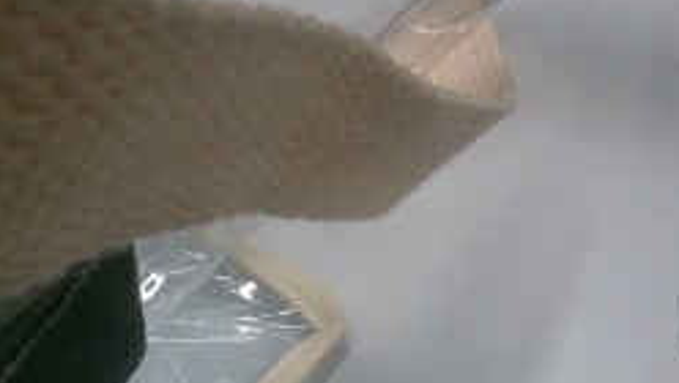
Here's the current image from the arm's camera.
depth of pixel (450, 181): 0.253 m.
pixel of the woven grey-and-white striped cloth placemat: Not in frame.
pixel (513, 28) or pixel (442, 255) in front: Pixel (442, 255).
